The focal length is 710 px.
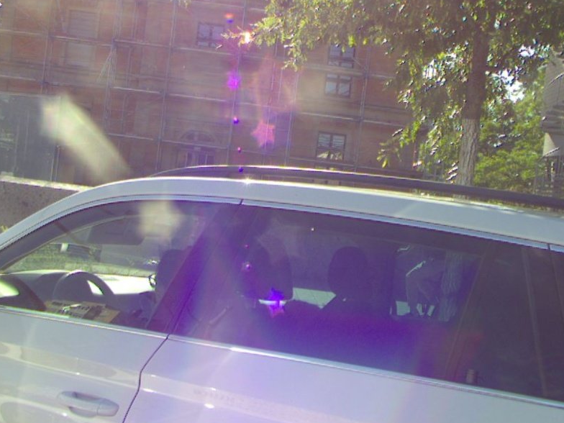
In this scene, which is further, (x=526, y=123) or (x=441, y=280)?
(x=526, y=123)

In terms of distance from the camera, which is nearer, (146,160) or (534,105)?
(534,105)

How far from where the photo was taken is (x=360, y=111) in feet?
109

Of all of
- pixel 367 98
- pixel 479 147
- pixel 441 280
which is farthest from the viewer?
pixel 367 98

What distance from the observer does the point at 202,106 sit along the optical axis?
32331mm

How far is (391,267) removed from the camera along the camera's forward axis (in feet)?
5.83

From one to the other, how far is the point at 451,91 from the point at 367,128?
93.6ft

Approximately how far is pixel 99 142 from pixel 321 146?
12.1m

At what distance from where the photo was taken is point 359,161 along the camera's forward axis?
33467mm

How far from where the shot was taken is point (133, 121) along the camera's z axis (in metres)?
33.2

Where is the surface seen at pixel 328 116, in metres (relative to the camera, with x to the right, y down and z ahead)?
(2.04, -4.11, 32.32)

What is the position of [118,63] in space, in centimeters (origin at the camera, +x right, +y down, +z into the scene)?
(-772, -667, 3310)

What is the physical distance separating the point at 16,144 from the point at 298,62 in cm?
1995

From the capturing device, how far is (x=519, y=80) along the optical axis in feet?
16.1

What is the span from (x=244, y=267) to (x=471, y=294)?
0.62m

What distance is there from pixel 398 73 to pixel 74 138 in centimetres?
2053

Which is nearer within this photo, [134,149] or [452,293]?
[452,293]

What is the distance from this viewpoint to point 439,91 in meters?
5.07

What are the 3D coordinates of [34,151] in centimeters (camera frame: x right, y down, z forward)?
(-849, -199, 2395)

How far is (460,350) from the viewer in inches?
122

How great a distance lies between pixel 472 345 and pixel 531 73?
2714 millimetres

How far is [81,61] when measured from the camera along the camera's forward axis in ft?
109

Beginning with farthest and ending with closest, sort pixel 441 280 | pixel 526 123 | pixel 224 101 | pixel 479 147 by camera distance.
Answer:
pixel 224 101, pixel 526 123, pixel 479 147, pixel 441 280
